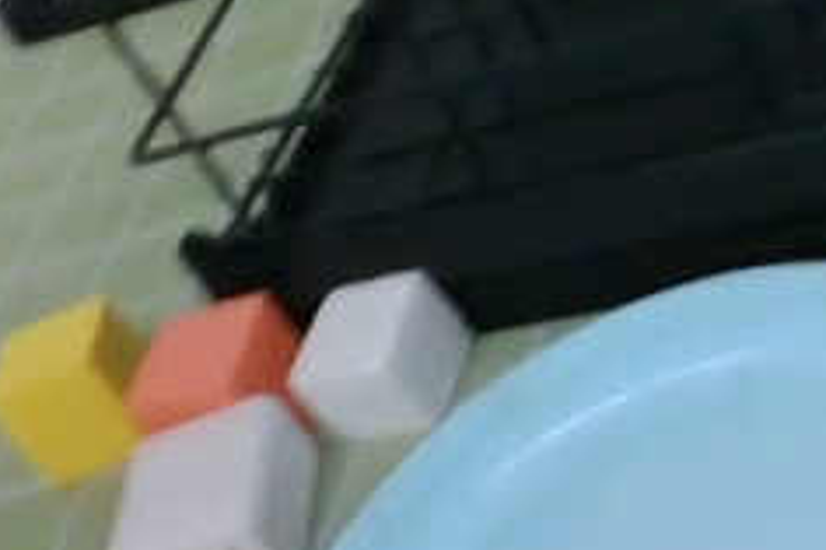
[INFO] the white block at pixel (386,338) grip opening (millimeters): 42
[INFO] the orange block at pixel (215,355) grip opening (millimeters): 45
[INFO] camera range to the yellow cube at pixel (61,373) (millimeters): 585
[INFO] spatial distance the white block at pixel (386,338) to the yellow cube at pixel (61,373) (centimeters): 10.6
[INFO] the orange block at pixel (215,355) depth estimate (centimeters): 55.4
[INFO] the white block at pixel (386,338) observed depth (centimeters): 53.6
